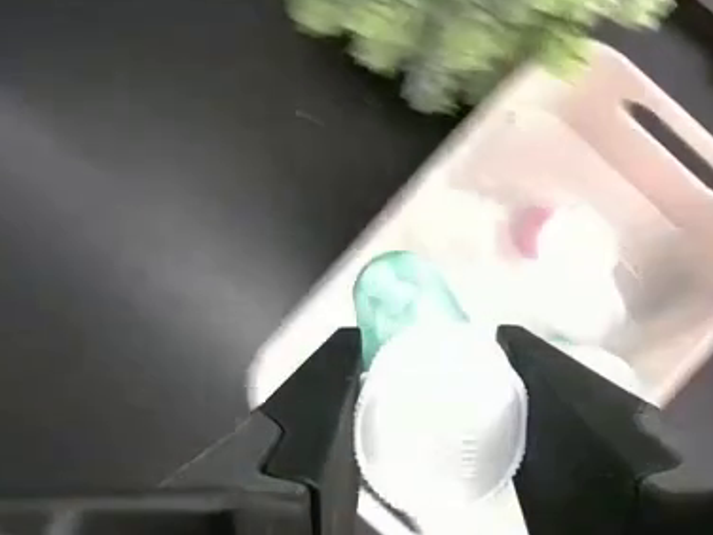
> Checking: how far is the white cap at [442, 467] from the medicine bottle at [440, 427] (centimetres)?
0.6 cm
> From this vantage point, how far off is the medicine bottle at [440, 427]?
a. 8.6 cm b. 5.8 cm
a
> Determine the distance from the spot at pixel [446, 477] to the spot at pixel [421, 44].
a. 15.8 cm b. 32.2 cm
a
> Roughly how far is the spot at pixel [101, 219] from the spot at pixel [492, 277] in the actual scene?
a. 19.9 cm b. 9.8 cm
a
